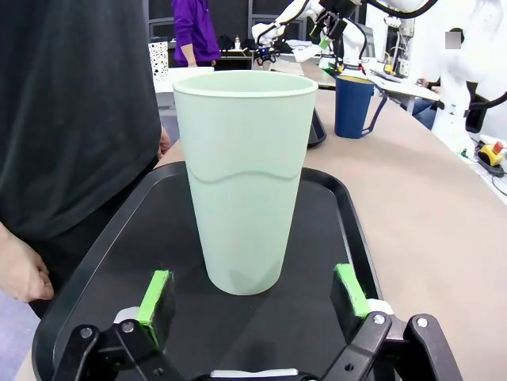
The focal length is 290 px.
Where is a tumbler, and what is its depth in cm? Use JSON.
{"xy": [242, 178], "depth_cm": 15.6}
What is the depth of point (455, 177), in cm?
42.4
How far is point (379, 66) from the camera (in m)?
2.454
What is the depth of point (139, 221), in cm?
28.7
